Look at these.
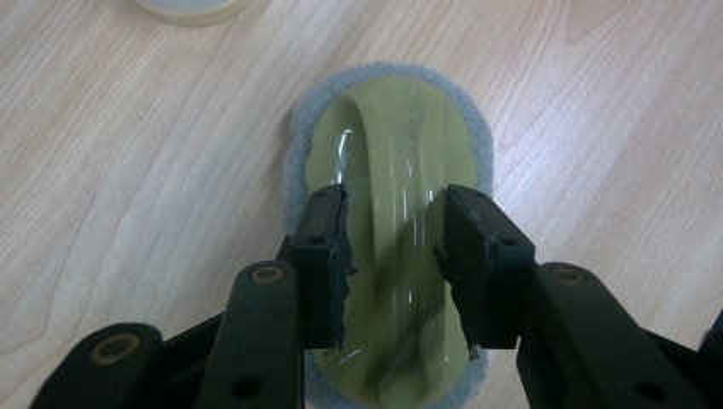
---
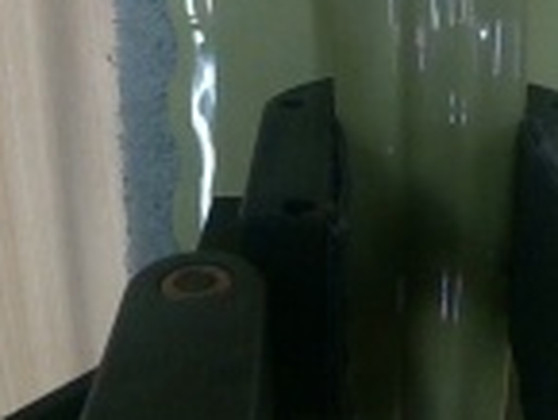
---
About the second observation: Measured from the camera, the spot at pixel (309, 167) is 8 cm away.
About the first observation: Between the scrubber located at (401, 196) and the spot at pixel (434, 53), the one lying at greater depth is the spot at pixel (434, 53).
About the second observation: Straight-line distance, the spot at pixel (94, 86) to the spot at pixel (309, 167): 16 cm.
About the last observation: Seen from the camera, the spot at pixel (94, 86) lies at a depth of 23 cm.
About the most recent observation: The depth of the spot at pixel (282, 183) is 8 cm.
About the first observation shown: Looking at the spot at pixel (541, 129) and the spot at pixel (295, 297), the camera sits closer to the spot at pixel (295, 297).
